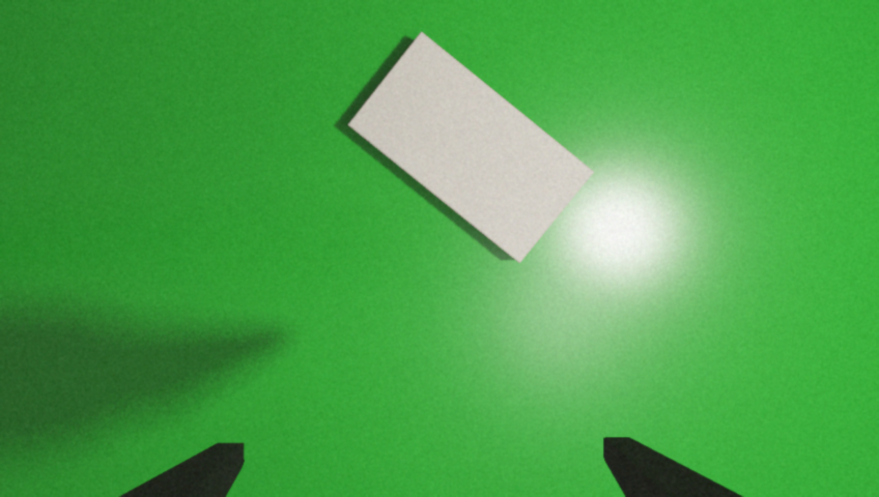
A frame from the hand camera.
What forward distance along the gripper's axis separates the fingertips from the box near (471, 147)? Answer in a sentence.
The fingertips would draw level with the box near (471, 147) after a forward move of 25.5 cm.

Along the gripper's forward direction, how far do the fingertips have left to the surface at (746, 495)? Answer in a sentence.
For the fingertips to be even with the surface at (746, 495), the arm must advance 27.0 cm.

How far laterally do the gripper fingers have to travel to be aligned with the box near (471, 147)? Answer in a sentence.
The lateral shift required before the jaws line up with the box near (471, 147) is 3.1 cm to the right.

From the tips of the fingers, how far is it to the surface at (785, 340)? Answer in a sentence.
Right now, the surface at (785, 340) is 37.2 cm from the gripper tips.

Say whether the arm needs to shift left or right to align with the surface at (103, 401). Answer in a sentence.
With respect to the fingers, the surface at (103, 401) is located on the left.

